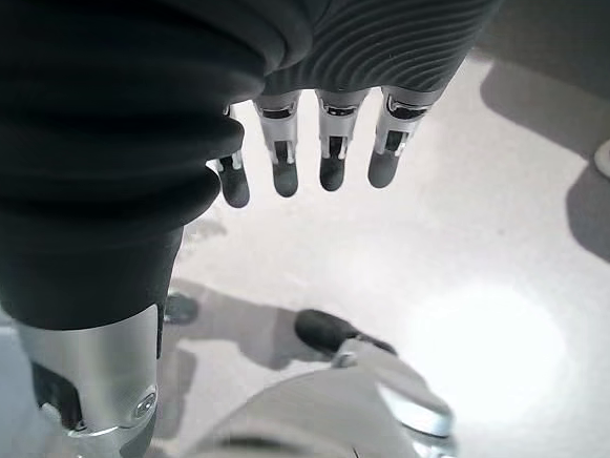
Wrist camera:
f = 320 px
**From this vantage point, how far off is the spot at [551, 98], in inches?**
24.9in

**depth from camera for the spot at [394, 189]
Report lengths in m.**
0.652m

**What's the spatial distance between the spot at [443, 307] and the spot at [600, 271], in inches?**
10.9in

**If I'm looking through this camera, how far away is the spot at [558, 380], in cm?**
54.7cm

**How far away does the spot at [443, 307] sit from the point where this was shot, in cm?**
59.8cm

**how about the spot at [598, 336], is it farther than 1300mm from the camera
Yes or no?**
No

